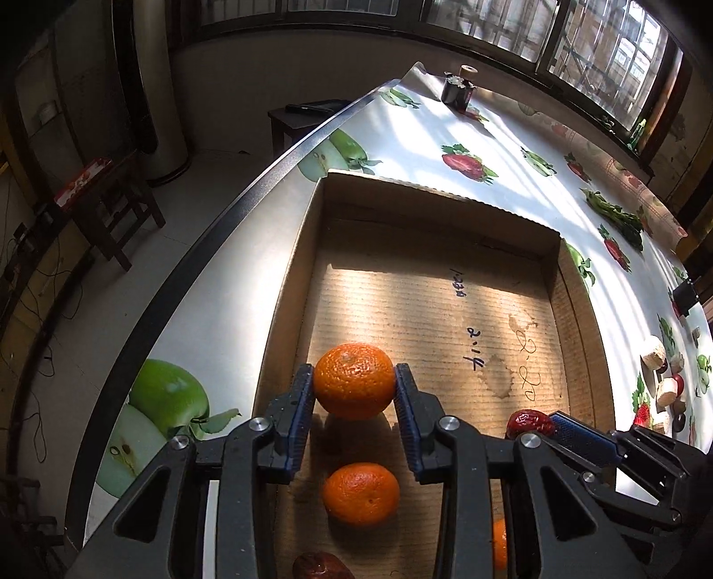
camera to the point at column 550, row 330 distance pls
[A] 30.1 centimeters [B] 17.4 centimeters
B
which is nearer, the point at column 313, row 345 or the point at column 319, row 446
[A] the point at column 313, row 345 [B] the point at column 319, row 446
B
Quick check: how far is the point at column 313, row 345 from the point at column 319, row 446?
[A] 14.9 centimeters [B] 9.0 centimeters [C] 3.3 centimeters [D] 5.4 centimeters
D
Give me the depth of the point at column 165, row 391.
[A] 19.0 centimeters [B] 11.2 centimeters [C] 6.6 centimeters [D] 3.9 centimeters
B
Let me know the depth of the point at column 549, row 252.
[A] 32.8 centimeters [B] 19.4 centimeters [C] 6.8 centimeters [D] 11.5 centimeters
B
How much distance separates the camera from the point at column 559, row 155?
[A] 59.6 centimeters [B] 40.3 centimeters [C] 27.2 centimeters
B
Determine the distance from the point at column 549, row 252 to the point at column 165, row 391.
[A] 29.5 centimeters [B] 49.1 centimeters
A
